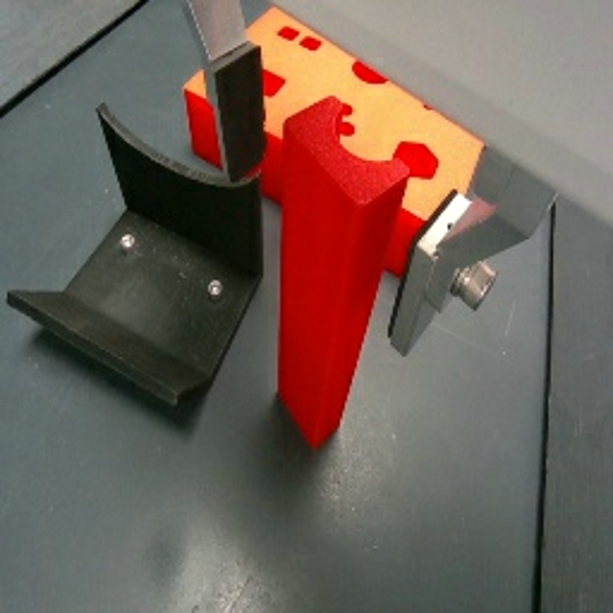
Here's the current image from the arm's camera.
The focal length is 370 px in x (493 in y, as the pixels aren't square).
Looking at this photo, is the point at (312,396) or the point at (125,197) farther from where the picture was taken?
the point at (125,197)
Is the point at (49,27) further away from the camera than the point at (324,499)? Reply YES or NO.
YES
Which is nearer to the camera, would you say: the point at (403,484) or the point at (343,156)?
the point at (343,156)
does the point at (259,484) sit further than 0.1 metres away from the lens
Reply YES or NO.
YES
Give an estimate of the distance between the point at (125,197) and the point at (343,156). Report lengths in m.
0.231 metres
